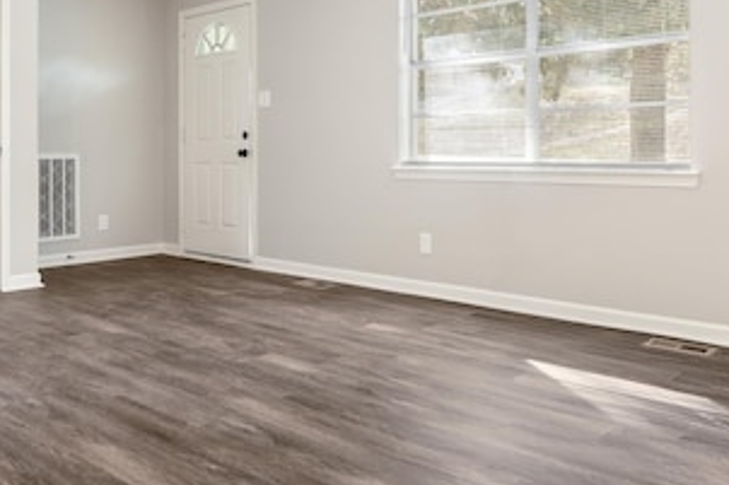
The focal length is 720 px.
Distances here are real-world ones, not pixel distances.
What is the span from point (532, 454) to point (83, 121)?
5.15m

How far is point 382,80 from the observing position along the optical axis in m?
4.87

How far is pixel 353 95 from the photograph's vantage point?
5069 millimetres

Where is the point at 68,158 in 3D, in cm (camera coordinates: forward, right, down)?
(609, -254, -74)

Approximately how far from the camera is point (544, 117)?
4.14m

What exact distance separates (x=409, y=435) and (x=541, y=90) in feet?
7.90

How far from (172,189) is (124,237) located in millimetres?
615

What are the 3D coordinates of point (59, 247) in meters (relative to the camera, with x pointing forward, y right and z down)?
(6.12, -2.60, 0.02)

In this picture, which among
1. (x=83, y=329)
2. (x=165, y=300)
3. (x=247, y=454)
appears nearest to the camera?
(x=247, y=454)

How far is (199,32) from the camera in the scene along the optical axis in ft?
20.6

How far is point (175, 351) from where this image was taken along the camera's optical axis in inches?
139

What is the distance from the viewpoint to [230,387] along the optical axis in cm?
299

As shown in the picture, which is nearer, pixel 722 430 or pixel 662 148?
pixel 722 430

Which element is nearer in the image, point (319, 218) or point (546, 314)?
point (546, 314)

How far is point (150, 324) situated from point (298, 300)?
99 centimetres

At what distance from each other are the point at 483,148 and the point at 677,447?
7.95 ft

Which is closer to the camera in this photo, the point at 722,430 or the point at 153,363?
the point at 722,430

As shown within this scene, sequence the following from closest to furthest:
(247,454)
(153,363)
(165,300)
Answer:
(247,454) < (153,363) < (165,300)

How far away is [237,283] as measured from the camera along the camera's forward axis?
5.27 metres

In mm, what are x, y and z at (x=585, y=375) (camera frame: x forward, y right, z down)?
(3138, 940, 554)

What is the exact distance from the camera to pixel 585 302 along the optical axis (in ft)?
13.3

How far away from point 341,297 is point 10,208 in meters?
2.41

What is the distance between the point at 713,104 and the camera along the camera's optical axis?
11.4 feet
